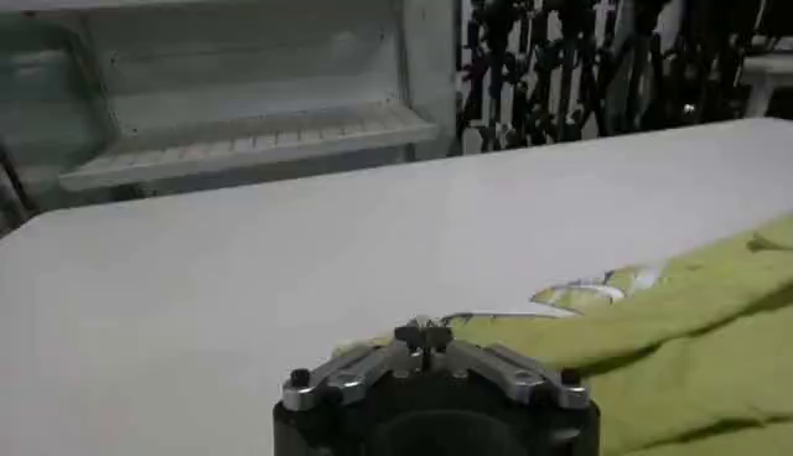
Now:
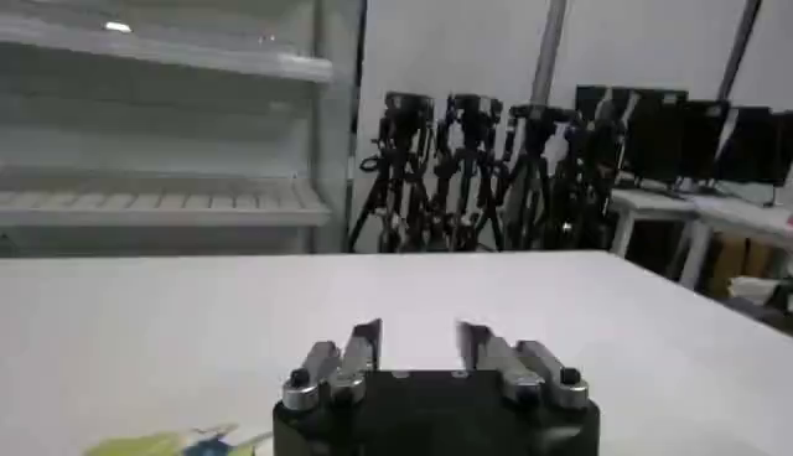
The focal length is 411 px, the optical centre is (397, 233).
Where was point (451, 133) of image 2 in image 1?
[550, 22]
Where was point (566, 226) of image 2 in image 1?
[689, 107]
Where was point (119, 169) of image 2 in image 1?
[230, 117]
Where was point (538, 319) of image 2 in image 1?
[714, 185]
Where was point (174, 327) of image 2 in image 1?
[369, 224]
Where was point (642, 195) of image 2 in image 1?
[780, 58]
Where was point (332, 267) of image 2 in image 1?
[478, 164]
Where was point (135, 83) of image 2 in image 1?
[229, 29]
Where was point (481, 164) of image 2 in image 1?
[582, 53]
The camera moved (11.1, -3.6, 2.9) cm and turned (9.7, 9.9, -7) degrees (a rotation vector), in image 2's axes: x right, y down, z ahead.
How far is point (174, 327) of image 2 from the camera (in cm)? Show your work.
Same point in image 1: (369, 224)
Lens distortion: small
Without the rotation = (369, 224) rotated by (-9.7, -9.9, 7) degrees = (292, 287)
Shift in x = 292 - 174 = 118 px
Pixels from centre = 292 - 397 = -105 px
Depth = (focal length · move right - pixels from centre · move ahead) / shift = (411 · 11.1 - (-105) · 2.9) / 118 = (4562.1 - (-304.5)) / 118 = 4866.6 / 118 = 41.2 cm
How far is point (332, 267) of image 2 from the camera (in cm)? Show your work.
Same point in image 1: (478, 164)
Lens distortion: small
Without the rotation = (478, 164) rotated by (-9.7, -9.9, 7) degrees = (409, 241)
Shift in x = 409 - 332 = 77 px
Pixels from centre = 409 - 397 = 12 px
Depth = (focal length · move right - pixels from centre · move ahead) / shift = (411 · 11.1 - 12 · 2.9) / 77 = (4562.1 - 34.8) / 77 = 4527.3 / 77 = 58.8 cm
